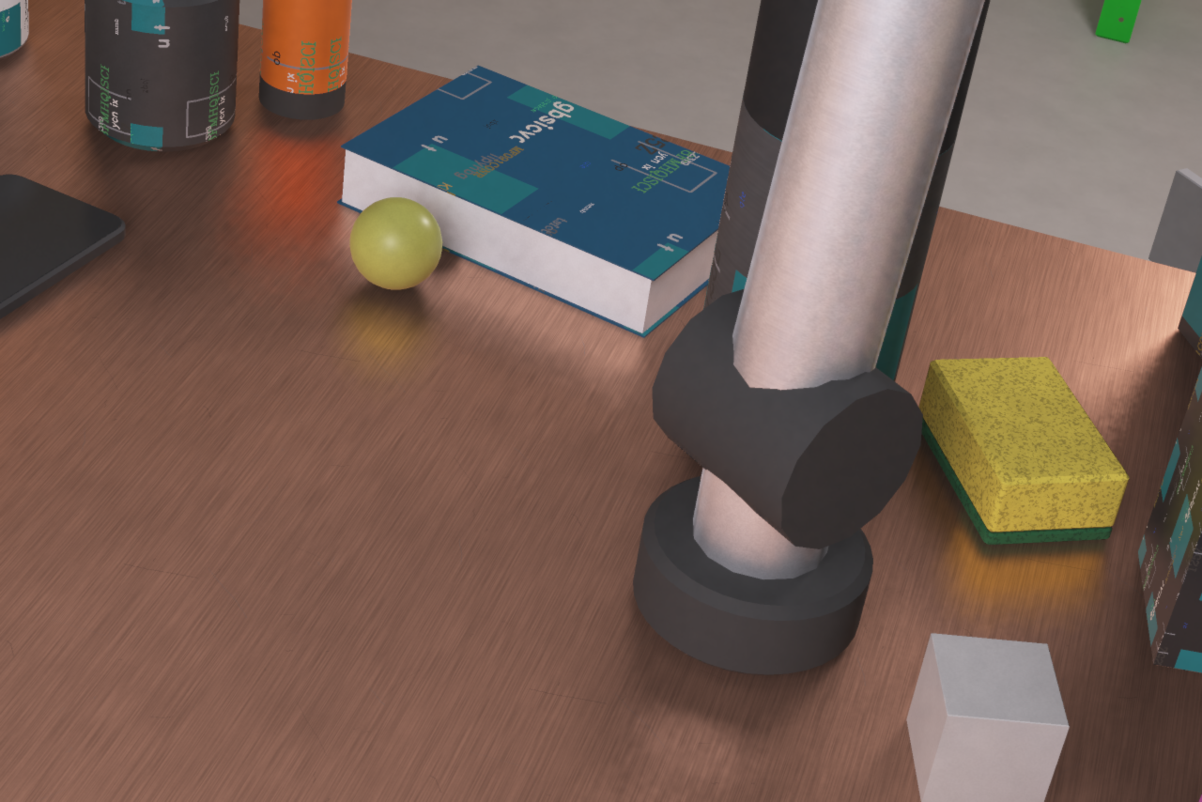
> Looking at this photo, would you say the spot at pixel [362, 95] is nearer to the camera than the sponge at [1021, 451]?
no
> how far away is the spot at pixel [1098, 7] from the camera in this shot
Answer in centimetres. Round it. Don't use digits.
two hundred ninety-seven centimetres
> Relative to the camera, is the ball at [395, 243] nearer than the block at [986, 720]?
no
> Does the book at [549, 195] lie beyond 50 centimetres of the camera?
yes
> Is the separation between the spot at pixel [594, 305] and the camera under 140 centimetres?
yes
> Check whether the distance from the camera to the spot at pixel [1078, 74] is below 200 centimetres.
no
